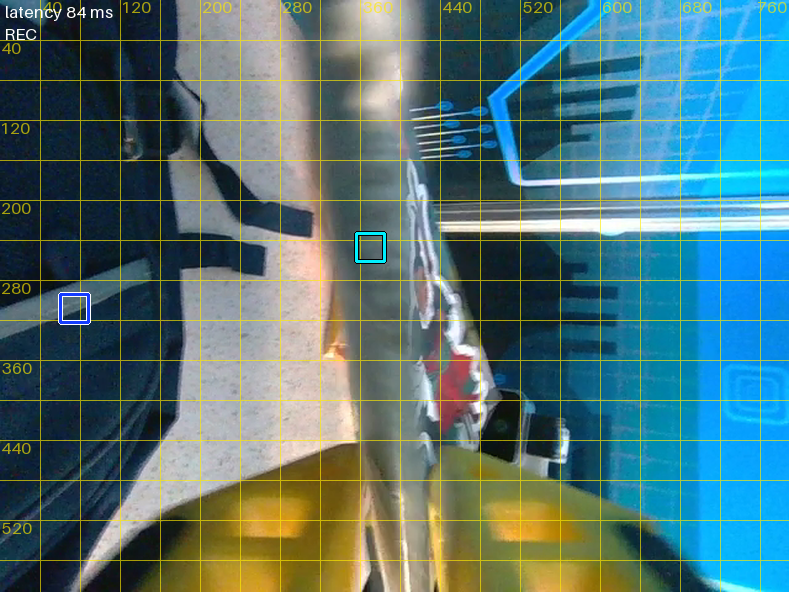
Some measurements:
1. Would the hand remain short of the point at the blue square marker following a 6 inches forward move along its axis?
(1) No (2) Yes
1
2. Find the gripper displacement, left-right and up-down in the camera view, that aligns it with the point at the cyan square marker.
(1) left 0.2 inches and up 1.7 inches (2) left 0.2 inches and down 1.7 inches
1
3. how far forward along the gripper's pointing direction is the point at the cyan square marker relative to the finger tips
0.3 inches
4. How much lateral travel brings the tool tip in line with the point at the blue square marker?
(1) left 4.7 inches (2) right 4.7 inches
1
